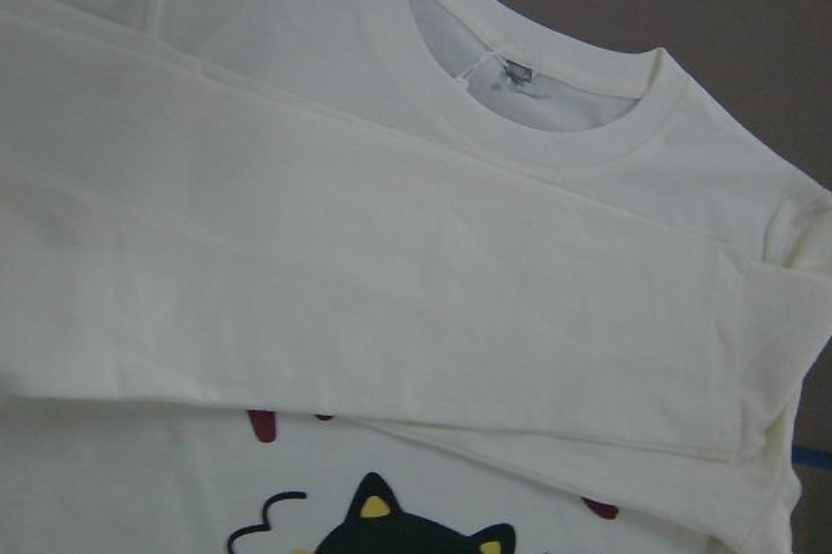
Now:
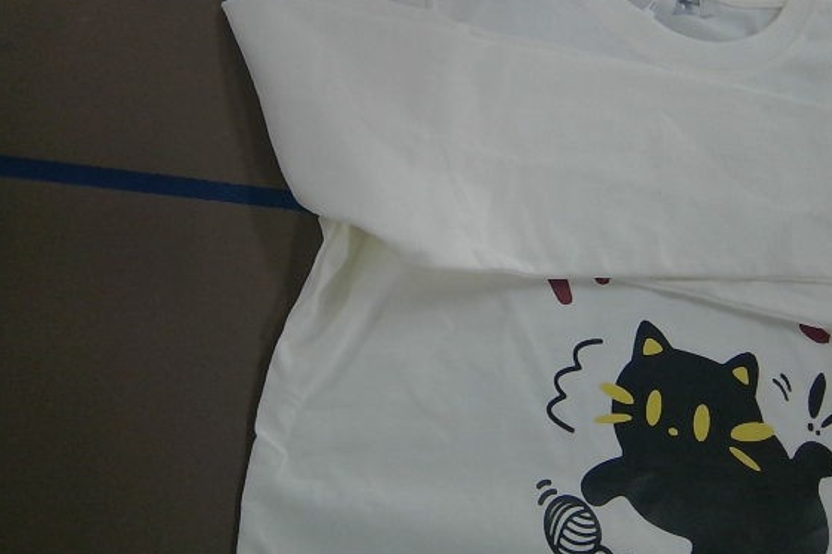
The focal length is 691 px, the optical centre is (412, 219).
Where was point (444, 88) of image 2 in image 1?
[148, 138]
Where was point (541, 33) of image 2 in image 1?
[308, 85]
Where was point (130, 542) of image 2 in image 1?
out of view
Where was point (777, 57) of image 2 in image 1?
[619, 157]
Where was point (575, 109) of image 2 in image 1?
[332, 189]
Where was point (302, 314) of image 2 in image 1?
out of view
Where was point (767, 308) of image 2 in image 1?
[536, 475]
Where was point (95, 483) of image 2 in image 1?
out of view
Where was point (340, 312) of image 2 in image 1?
out of view
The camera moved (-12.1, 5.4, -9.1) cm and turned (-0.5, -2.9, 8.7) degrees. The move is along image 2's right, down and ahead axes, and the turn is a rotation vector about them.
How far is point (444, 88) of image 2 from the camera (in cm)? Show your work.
Match in image 1: (148, 138)
Lens distortion: small
With the camera's turn undone = (148, 138) rotated by (0.5, 2.9, -8.7) degrees = (178, 171)
Shift in x = 178 − 444 = -266 px
Pixels from centre = 178 − 412 = -234 px
Depth = (focal length × move right − pixels from centre × move ahead) / shift = (691 × (-12.1) − (-234) × (-9.1)) / (-266) = (-8361.1 − 2129.4) / (-266) = -10490.5 / (-266) = 39.4 cm
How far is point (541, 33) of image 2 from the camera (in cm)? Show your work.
Match in image 1: (308, 85)
Lens distortion: small
With the camera's turn undone = (308, 85) rotated by (0.5, 2.9, -8.7) degrees = (324, 94)
Shift in x = 324 − 541 = -217 px
Pixels from centre = 324 − 412 = -88 px
Depth = (focal length × move right − pixels from centre × move ahead) / shift = (691 × (-12.1) − (-88) × (-9.1)) / (-217) = (-8361.1 − 800.8) / (-217) = -9161.9 / (-217) = 42.2 cm
